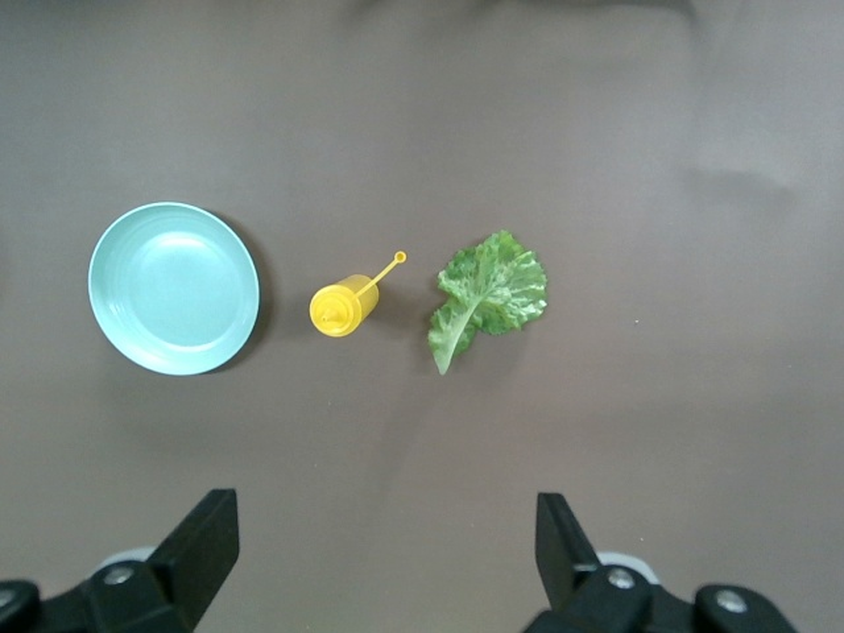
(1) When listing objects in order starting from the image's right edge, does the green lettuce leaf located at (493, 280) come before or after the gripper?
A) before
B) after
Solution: A)
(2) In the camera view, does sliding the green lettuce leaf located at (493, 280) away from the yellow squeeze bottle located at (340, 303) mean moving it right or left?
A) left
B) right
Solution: B)
